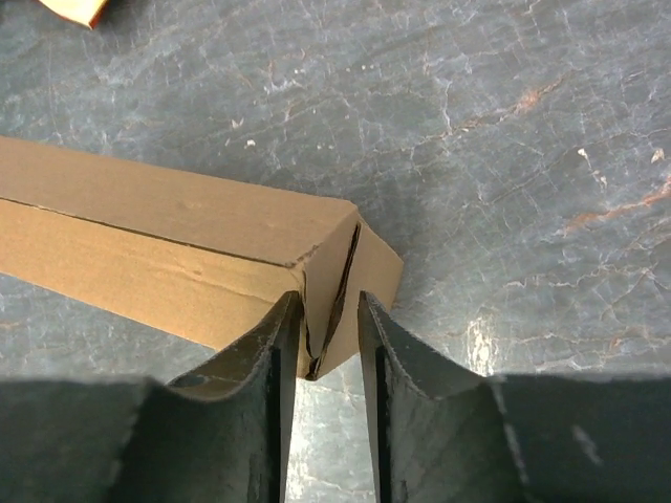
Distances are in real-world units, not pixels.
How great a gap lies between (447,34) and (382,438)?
0.340 meters

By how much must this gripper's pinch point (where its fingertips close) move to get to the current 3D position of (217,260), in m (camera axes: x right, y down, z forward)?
(-0.038, -0.015, -0.006)

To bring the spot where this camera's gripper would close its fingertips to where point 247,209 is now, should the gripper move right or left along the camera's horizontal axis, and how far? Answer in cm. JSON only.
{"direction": "left", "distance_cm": 3.3}

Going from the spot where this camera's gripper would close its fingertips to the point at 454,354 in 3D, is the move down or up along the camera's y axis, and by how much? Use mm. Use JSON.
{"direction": "down", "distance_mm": 59}

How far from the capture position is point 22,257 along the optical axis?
0.609ft

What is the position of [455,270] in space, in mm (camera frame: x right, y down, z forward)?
(93, 14, 313)

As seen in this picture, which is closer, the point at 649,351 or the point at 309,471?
the point at 649,351

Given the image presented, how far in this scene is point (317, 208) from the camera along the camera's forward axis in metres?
0.172

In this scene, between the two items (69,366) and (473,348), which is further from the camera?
(69,366)

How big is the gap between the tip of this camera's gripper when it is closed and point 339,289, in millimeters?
23

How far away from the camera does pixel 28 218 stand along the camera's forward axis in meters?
0.170

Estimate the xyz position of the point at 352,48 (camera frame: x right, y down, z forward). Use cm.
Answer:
(1.6, -17.5, 35.1)

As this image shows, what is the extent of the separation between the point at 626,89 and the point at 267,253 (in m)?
0.307

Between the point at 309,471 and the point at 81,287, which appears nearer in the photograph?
the point at 81,287

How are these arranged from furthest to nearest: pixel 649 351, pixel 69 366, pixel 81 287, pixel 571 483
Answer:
1. pixel 69 366
2. pixel 649 351
3. pixel 81 287
4. pixel 571 483

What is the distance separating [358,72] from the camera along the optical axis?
0.348m

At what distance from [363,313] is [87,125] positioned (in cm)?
41.4

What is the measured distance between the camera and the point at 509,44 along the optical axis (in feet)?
1.049

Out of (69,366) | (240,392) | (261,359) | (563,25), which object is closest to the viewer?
(240,392)

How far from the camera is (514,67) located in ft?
1.040

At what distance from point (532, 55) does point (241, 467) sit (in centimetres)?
35.6

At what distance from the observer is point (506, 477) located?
34 mm

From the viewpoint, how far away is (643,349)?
27.8 cm

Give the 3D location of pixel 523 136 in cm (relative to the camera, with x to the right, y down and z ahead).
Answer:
(14.5, -8.8, 31.0)

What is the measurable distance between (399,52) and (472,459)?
1.168ft

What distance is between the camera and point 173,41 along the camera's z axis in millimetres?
398

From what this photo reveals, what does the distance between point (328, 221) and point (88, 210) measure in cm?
9.6
